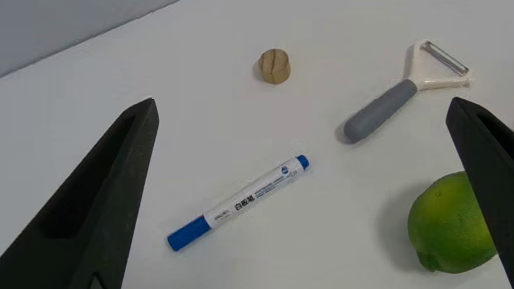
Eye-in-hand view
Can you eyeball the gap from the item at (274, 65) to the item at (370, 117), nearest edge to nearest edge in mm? 89
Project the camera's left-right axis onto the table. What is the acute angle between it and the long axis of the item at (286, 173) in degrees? 30
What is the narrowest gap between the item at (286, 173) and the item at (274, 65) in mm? 94
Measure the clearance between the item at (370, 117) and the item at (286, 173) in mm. 42
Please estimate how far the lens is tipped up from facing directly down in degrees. 29
